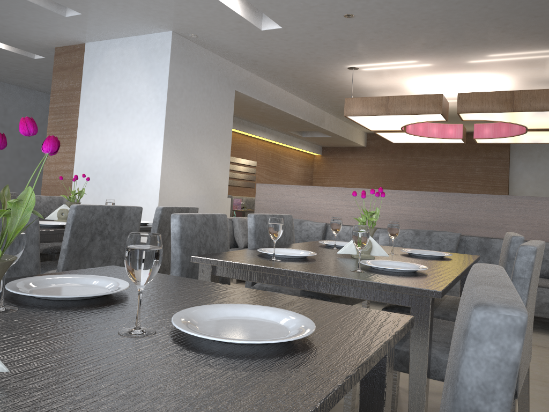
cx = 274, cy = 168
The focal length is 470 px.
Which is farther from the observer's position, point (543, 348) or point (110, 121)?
point (110, 121)

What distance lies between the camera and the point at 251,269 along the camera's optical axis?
1432 millimetres

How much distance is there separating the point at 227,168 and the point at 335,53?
1891 mm

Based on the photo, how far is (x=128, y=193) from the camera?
4975 mm

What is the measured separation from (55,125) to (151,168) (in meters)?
1.63

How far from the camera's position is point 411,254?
2.02m

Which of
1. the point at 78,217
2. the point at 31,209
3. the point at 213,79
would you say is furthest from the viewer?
the point at 213,79

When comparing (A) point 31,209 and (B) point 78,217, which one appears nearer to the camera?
(A) point 31,209

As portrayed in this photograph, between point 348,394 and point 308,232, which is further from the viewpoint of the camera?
point 308,232

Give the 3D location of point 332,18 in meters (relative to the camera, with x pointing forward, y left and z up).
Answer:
(4.29, -0.52, 1.36)

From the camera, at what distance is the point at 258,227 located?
7.41 ft

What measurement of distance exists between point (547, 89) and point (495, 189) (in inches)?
208

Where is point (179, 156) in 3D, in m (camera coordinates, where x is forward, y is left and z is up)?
(5.05, 1.01, 0.13)

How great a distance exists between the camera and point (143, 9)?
437cm

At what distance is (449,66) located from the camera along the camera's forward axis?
217 inches

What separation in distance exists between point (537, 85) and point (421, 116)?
5.88ft

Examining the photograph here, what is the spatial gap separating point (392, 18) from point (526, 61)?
193cm

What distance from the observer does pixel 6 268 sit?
54 centimetres

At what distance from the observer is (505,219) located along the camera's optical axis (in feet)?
13.9

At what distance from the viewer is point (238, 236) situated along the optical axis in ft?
15.2

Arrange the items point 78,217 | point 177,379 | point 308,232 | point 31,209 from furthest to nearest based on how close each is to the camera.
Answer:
point 308,232 → point 78,217 → point 31,209 → point 177,379

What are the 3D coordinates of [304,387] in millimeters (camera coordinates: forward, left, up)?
(510, -32, -236)

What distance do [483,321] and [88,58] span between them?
574 centimetres
